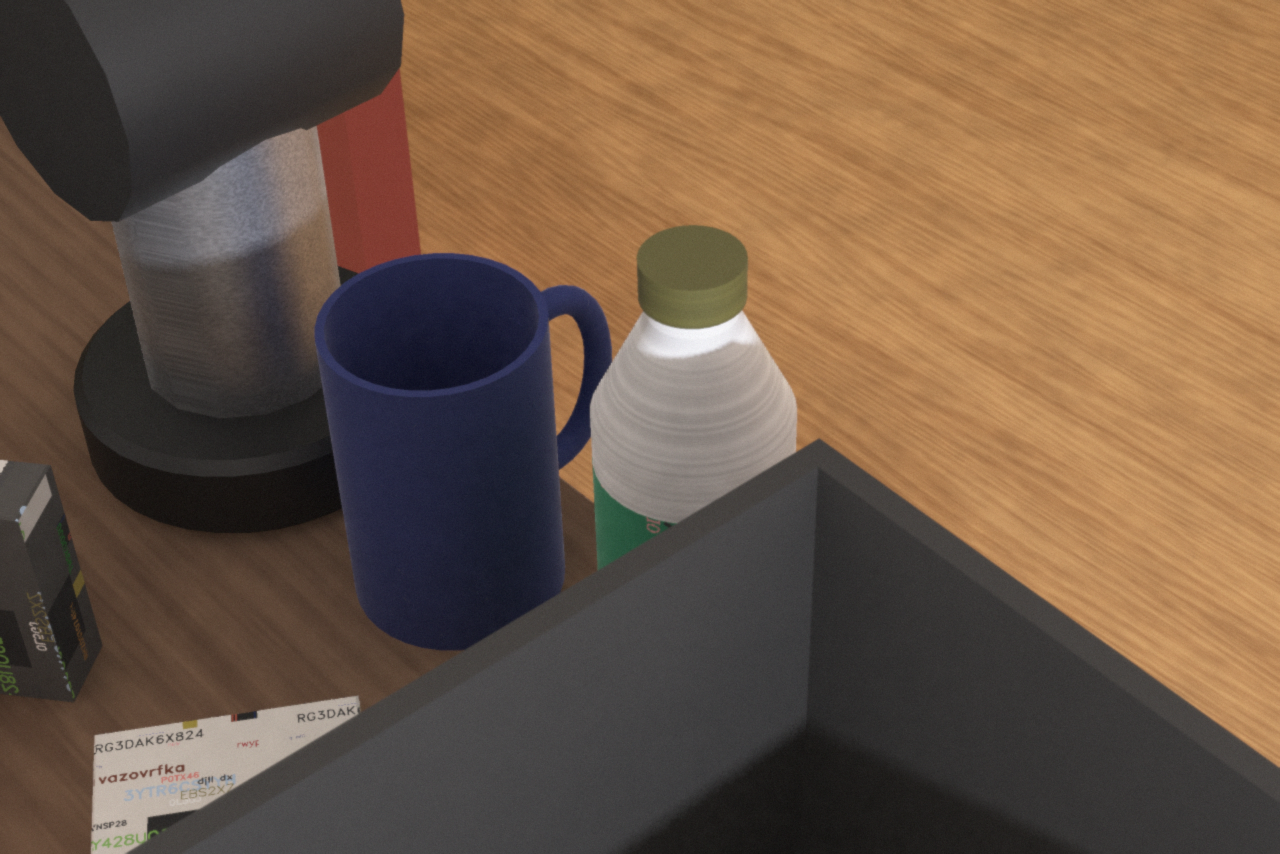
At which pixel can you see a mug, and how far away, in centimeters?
(454, 453), 61.9 centimeters

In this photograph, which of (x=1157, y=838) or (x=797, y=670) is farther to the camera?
(x=797, y=670)

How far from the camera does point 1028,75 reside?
231.6cm

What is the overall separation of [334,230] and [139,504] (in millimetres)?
967

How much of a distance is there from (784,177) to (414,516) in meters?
1.58

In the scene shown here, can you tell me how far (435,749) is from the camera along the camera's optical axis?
1.456 feet

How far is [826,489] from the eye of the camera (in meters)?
0.49

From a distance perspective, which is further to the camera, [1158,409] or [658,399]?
[1158,409]

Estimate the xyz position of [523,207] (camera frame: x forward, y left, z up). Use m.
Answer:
(2.139, 0.123, 0.233)

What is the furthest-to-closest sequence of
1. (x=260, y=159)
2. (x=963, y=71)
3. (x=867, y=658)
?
1. (x=963, y=71)
2. (x=260, y=159)
3. (x=867, y=658)

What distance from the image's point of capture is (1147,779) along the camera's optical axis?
440 mm

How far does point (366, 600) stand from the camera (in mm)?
682

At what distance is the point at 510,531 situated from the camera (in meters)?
0.65

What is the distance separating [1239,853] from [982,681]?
0.07 metres

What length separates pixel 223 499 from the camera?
70.6cm

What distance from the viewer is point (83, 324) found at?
2.678 ft

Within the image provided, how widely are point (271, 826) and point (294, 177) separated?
0.999ft

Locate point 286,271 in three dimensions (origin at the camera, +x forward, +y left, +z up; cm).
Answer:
(68.6, 12.0, 5.3)
